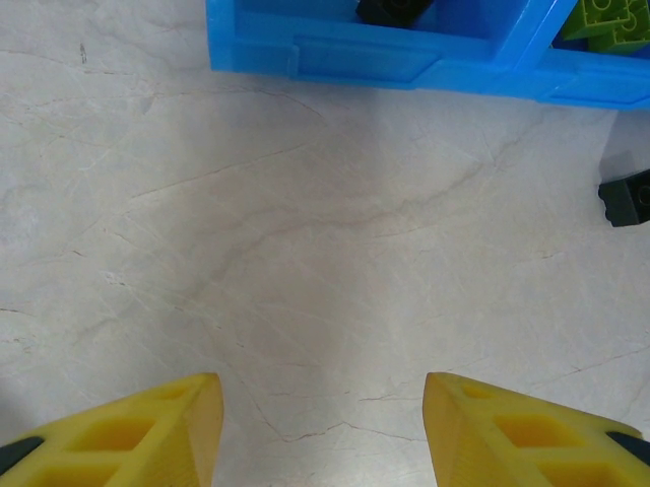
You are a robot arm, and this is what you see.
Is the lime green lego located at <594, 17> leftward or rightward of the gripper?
right
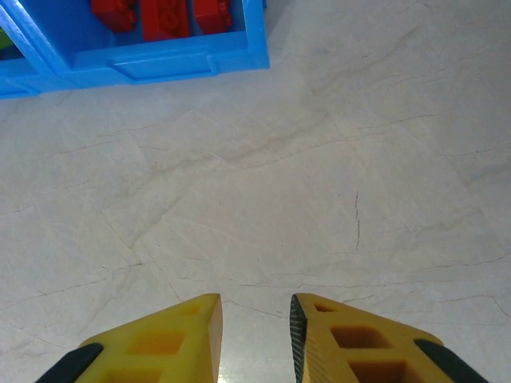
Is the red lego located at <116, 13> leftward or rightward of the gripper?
left
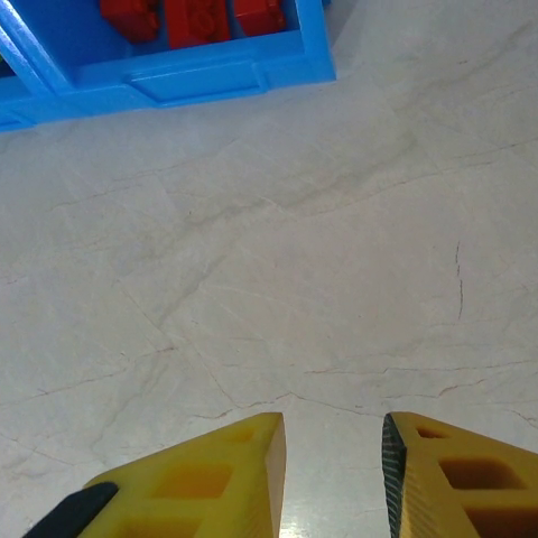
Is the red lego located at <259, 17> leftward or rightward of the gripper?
left
